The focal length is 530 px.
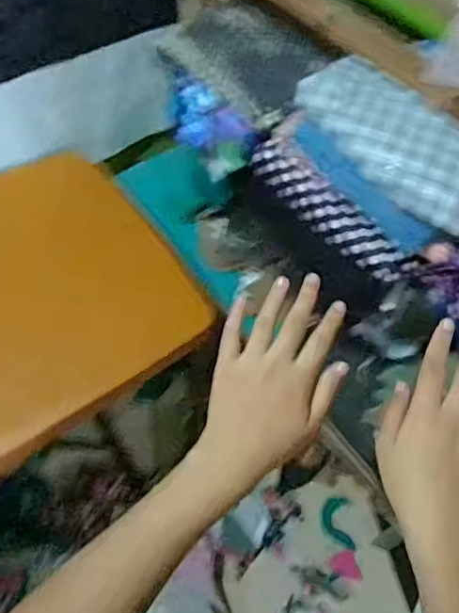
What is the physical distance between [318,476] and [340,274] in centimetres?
63.7

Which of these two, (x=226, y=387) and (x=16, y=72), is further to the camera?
(x=16, y=72)

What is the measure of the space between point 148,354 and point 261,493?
1.908 ft

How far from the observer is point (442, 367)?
0.397m

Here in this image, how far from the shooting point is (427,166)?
0.501 m

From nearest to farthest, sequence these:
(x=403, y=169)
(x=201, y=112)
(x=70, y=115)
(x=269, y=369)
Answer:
(x=269, y=369), (x=403, y=169), (x=201, y=112), (x=70, y=115)

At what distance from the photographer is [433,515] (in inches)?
14.64

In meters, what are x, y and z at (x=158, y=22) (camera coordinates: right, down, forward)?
(-0.127, -0.508, 0.918)

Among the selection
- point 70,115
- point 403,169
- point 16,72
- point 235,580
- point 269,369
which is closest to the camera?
point 269,369

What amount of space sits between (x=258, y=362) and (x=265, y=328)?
0.091ft

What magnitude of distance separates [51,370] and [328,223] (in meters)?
0.456

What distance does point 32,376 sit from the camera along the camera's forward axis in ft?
2.566

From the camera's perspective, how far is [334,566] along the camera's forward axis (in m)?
1.244

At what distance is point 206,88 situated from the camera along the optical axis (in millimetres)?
756

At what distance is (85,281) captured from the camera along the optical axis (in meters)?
0.829

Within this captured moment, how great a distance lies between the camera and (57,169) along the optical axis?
83.4 cm

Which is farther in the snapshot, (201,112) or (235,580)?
(235,580)

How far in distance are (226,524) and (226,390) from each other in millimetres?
958

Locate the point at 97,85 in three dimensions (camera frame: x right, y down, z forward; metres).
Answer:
(-0.248, -0.416, 0.983)

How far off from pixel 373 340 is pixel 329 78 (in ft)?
1.470

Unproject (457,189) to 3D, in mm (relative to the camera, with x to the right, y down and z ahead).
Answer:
(215, -110, 485)

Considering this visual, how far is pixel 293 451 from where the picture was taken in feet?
1.306

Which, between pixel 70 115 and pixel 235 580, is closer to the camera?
pixel 70 115
